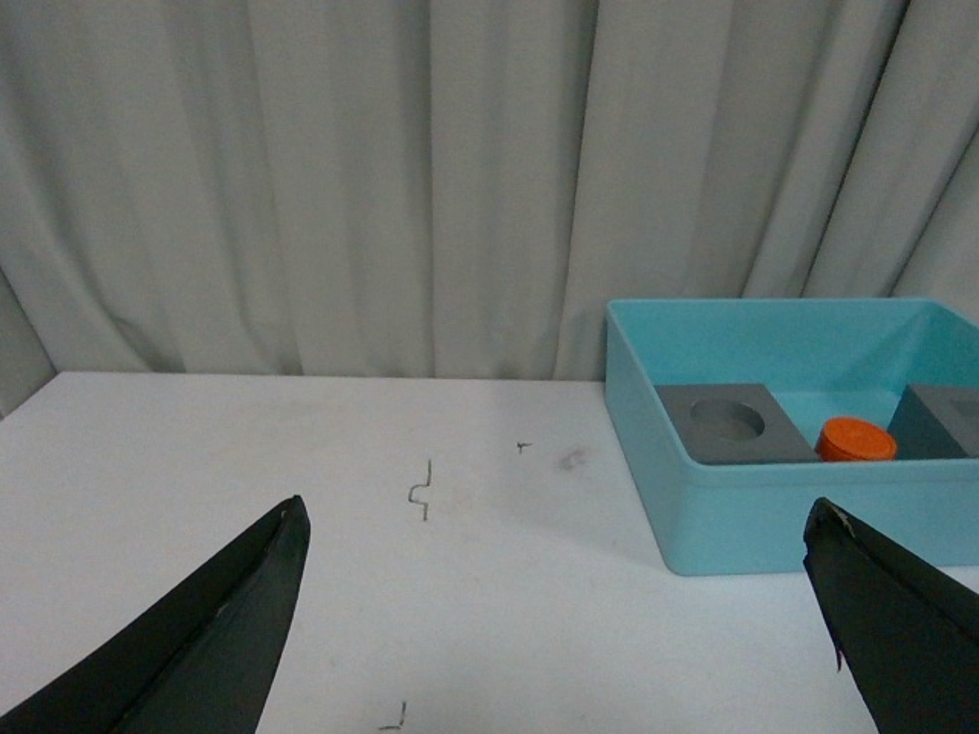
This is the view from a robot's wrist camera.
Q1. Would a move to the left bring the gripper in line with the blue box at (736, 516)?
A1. no

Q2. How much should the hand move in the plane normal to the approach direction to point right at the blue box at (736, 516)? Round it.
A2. right by 0.14 m, down by 0.19 m

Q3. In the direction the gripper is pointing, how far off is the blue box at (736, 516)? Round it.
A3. 0.20 m

